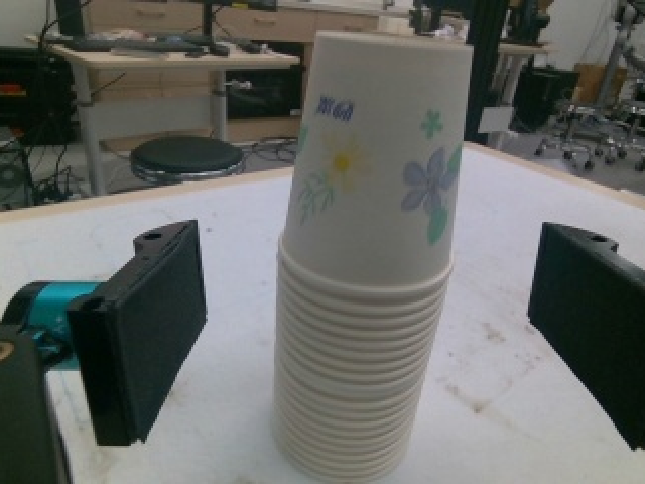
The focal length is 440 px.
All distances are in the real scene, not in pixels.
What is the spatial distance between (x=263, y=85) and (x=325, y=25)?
0.55 m

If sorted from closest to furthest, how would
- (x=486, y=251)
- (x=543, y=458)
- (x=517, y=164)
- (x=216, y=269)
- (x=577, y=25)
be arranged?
(x=543, y=458) → (x=216, y=269) → (x=486, y=251) → (x=517, y=164) → (x=577, y=25)

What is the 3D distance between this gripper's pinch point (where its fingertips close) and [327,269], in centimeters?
4.4

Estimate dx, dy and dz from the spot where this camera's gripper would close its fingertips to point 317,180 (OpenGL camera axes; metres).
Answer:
(-0.013, 0.028, -0.036)

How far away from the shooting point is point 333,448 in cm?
19.3

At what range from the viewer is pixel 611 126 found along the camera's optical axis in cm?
383.3

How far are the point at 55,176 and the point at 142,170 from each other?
41.87 inches

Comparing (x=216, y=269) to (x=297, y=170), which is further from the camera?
(x=216, y=269)

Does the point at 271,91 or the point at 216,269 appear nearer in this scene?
the point at 216,269

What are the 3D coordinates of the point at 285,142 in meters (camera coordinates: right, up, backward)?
(-0.245, 0.659, -2.894)

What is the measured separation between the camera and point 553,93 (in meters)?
3.84

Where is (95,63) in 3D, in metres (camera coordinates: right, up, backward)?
(-0.635, 0.501, -1.227)

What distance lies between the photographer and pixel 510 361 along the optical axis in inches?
11.23

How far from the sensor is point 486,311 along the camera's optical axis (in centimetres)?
33.3

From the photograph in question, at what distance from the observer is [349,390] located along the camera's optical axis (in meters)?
0.18

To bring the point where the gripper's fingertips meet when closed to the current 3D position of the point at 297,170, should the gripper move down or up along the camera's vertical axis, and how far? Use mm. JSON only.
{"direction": "up", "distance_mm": 33}

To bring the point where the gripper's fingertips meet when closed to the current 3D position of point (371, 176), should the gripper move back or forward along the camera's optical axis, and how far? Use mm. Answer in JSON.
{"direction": "forward", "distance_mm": 27}

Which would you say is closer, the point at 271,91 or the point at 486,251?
the point at 486,251

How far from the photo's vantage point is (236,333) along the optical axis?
0.944 feet

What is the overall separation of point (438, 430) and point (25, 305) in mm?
214

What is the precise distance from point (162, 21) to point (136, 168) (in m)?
1.28

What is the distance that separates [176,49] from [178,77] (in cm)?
44.8

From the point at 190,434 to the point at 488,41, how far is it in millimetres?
1509

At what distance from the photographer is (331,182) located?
14.6 cm

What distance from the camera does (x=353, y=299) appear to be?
156 millimetres

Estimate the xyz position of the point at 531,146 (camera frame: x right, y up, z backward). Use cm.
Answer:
(157.5, 72.3, -326.5)

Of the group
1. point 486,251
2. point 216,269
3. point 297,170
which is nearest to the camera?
point 297,170
